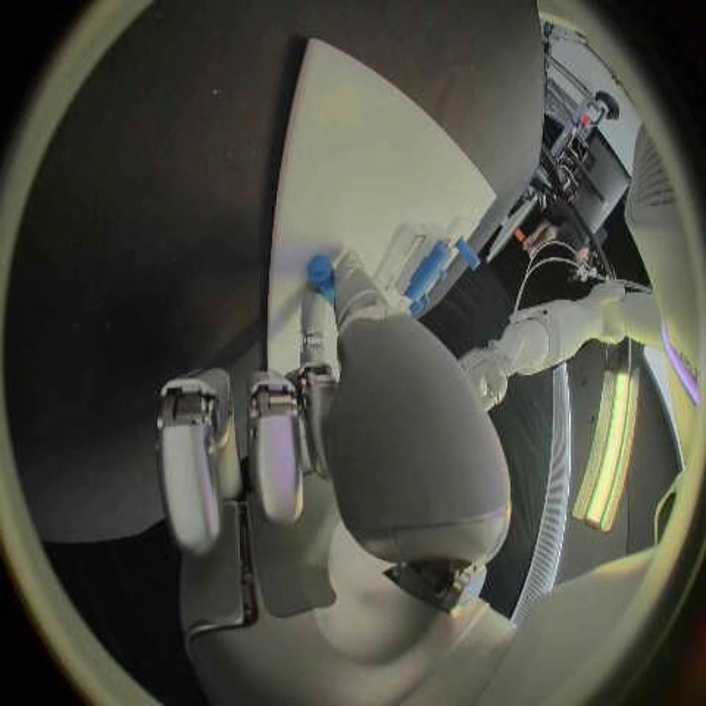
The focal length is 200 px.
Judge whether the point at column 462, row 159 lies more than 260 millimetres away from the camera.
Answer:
No
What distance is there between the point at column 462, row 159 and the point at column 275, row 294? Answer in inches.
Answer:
7.0 inches
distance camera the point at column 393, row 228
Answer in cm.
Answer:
14.3 centimetres
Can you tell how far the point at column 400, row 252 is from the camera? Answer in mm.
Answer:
159 millimetres
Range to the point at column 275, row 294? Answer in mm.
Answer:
109 millimetres
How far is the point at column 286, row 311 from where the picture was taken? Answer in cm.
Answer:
12.7 centimetres
